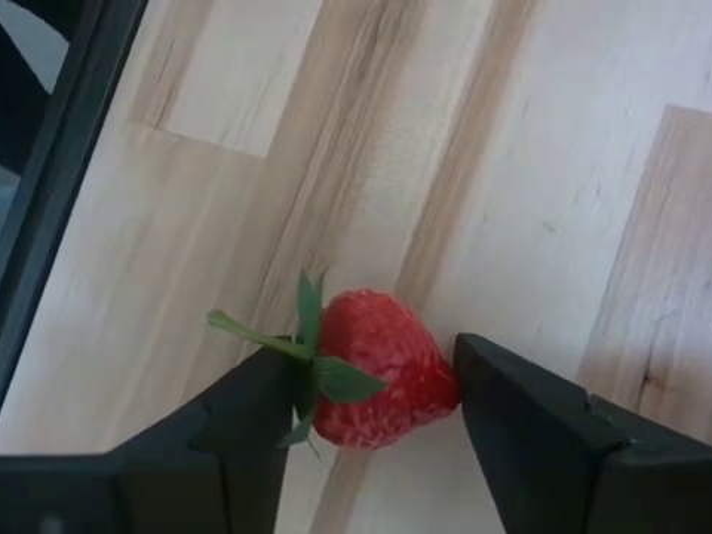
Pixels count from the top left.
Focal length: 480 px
### If the camera were centred on the black frame rail at (x=42, y=223) and should pan to centre the red strawberry at (x=377, y=370), which pan direction would be an error, right or left?
Left

### If the image is cropped to the columns between its right edge and the red strawberry at (x=377, y=370)'s center, is the black frame rail at (x=42, y=223)'s center inside the crop?
No

